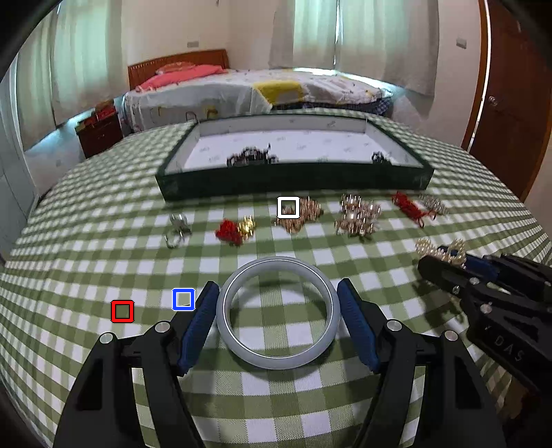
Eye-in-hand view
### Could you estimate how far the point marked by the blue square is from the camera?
130 mm.

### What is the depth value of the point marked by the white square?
201 mm.

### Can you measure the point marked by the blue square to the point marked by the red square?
53 mm.

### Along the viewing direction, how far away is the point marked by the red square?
117 mm.

